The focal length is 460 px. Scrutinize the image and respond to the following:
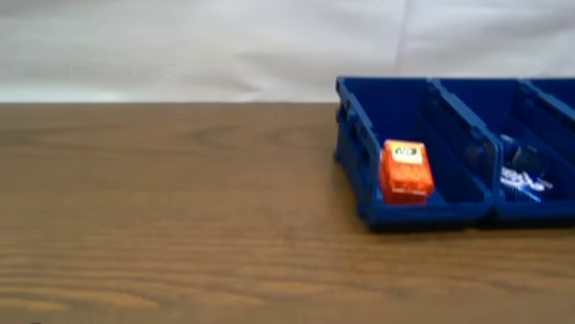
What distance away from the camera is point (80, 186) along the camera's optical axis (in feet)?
1.40

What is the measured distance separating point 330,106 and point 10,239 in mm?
400

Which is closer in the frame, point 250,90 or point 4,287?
point 4,287

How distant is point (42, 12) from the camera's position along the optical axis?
0.53 m

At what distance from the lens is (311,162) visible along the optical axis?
487 millimetres

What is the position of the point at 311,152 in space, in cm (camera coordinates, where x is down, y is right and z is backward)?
(-1.0, 2.6, -50.6)

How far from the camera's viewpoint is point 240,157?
488mm

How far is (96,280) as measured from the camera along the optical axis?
0.33 meters

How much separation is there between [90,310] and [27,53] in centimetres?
38.3

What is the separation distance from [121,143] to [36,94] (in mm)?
168

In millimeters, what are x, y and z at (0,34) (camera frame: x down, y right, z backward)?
(-150, -338, -536)

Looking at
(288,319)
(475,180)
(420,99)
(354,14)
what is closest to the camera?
(288,319)

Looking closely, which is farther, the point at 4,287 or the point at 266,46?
the point at 266,46

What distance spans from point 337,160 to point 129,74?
28.4 centimetres

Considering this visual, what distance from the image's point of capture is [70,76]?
56.7cm

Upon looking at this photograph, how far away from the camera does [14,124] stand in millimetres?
527

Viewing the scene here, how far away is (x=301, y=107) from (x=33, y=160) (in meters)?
0.32

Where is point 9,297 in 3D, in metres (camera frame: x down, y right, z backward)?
(0.093, -0.192, -0.305)

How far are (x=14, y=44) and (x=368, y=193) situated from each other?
455 mm

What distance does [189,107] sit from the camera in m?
0.59

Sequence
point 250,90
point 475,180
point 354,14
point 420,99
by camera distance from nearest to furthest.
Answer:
point 475,180
point 420,99
point 354,14
point 250,90

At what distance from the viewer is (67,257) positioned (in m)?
0.34

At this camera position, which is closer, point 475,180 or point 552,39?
point 475,180
